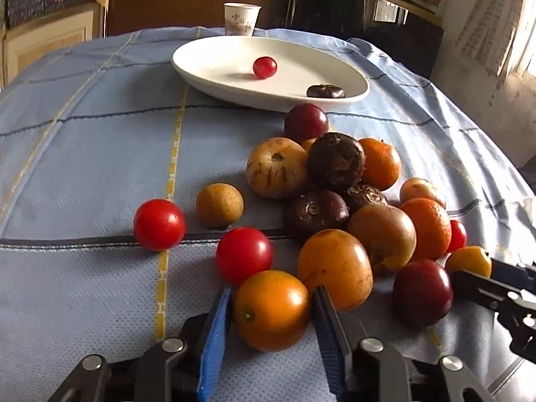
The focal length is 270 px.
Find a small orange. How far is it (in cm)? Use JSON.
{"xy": [272, 310], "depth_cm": 10.3}
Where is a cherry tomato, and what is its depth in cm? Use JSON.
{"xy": [265, 67], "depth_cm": 30.0}
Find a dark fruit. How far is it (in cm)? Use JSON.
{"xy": [325, 91], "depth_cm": 26.3}
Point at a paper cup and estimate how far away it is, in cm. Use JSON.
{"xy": [242, 19], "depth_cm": 40.8}
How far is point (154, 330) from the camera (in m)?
0.12
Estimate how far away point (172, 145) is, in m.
0.22
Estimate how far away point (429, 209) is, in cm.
15.9
